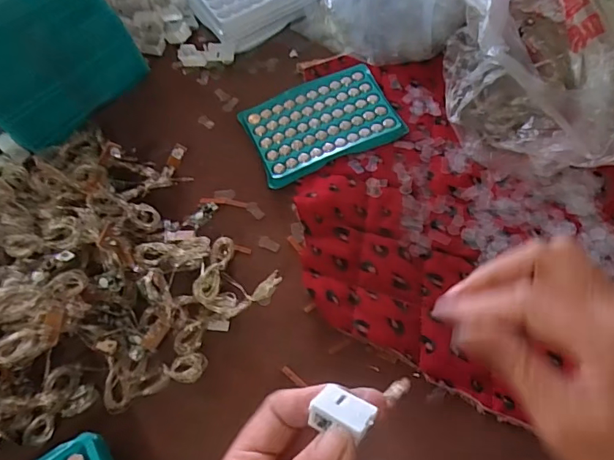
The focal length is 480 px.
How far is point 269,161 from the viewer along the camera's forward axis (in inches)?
16.21

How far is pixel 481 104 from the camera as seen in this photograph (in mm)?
398

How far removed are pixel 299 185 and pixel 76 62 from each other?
0.754 ft

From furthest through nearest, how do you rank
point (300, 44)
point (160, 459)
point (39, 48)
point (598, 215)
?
point (300, 44) → point (39, 48) → point (598, 215) → point (160, 459)

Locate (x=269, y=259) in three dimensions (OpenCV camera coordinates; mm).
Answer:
(-29, 23, 379)

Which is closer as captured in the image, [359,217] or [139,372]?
[139,372]

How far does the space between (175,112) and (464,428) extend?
370mm

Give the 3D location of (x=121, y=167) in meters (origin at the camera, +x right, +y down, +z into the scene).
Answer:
(-0.156, -0.053, 0.416)

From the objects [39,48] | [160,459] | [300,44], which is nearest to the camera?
[160,459]

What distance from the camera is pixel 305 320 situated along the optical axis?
35.4cm

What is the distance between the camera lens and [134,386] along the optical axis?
339 mm

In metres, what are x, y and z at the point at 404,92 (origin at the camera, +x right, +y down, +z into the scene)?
(0.091, -0.128, 0.436)

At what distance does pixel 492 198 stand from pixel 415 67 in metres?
0.155

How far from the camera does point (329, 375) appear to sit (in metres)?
0.330

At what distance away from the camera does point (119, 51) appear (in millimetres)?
453

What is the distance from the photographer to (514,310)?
0.220 metres

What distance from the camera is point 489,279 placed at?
24.7cm

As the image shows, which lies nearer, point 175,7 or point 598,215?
point 598,215

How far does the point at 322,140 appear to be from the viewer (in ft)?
1.370

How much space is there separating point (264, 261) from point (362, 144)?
13.2 centimetres

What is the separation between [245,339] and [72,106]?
280mm

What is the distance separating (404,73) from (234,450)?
35.3 centimetres

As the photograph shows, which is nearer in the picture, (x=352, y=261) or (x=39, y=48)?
(x=352, y=261)
